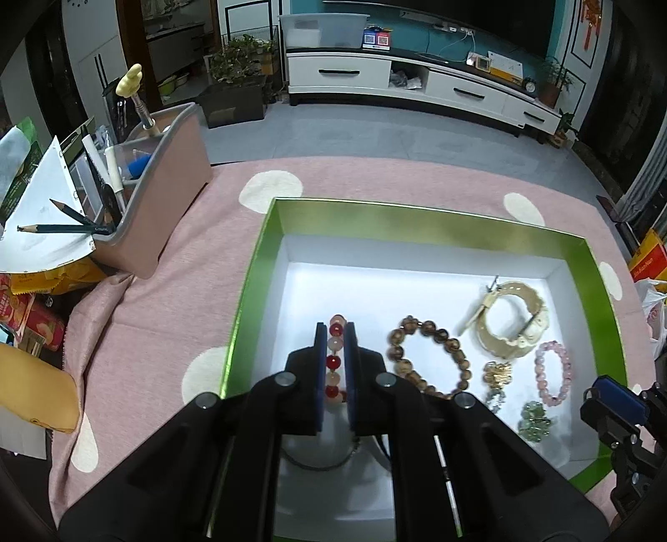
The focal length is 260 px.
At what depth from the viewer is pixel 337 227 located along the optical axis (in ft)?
0.572

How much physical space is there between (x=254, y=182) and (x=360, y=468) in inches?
11.54

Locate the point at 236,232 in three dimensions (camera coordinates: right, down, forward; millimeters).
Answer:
(-94, -31, 236)

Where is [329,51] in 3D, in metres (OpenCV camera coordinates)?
(-0.022, -1.192, 1.068)

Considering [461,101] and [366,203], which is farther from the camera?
[461,101]

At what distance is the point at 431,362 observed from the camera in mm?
169

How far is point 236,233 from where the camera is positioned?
234 mm

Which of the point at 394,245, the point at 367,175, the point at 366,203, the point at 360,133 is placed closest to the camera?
the point at 366,203

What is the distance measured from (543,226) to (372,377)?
333 millimetres

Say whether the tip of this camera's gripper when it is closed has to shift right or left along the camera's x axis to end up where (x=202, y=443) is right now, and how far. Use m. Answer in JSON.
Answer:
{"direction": "left", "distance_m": 0.035}

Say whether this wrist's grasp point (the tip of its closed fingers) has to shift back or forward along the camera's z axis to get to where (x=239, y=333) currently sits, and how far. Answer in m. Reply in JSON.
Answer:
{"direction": "back", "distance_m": 0.018}

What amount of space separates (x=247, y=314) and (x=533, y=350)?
233 mm

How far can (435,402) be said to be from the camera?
72mm

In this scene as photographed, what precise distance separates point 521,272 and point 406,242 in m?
0.133

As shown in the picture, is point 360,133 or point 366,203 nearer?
point 366,203

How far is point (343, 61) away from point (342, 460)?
63.92 inches

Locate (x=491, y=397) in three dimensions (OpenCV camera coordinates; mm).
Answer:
(120, 101, 148)

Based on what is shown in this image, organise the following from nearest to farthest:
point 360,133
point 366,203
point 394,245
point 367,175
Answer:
point 366,203
point 394,245
point 367,175
point 360,133

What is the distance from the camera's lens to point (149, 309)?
0.611 feet

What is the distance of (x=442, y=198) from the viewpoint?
0.268 meters

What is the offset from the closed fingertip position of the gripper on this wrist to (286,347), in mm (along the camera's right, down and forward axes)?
(-34, 25, 44)

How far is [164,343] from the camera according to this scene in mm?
171

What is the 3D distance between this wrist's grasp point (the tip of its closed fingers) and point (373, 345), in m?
0.060

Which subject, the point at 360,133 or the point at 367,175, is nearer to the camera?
the point at 367,175

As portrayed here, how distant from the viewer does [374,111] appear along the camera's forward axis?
1.362m

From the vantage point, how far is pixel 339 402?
14.7 centimetres

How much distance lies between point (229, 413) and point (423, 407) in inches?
2.40
